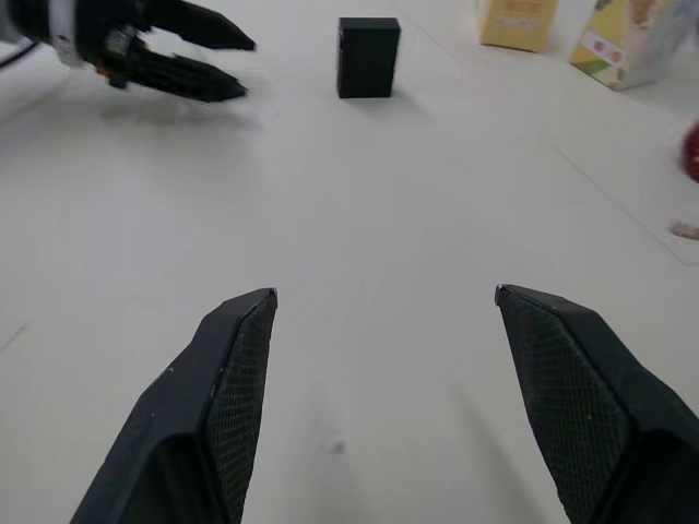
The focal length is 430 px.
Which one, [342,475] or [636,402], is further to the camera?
[342,475]

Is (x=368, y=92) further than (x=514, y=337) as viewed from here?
Yes

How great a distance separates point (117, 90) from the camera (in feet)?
1.079

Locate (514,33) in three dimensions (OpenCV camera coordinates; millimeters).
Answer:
(167, -226, 420)

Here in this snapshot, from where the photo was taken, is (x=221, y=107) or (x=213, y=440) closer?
(x=213, y=440)

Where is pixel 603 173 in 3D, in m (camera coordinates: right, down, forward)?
(0.186, -0.064, 0.308)

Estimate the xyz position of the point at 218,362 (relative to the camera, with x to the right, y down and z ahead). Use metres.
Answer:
(-0.020, 0.016, 0.067)

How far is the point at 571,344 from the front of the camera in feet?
0.231

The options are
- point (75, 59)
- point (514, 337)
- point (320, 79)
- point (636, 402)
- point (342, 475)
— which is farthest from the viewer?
point (320, 79)

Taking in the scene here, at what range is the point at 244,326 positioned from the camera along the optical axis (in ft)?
0.251

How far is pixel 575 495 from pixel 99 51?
32.6cm

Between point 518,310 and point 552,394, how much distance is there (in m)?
0.021

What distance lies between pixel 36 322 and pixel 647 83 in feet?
1.677

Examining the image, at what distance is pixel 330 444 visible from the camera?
16.5 cm

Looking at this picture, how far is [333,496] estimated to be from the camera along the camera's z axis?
0.151 meters

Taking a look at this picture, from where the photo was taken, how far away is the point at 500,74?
15.55 inches

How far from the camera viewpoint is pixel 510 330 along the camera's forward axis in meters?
0.098

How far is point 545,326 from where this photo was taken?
3.14 inches

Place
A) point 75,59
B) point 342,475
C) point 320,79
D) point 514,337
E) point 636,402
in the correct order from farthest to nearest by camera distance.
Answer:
point 320,79 → point 75,59 → point 342,475 → point 514,337 → point 636,402

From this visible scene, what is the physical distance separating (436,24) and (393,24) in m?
0.181

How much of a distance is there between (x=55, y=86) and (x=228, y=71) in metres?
0.131

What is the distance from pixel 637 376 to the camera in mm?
64

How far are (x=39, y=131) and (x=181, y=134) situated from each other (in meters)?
0.095
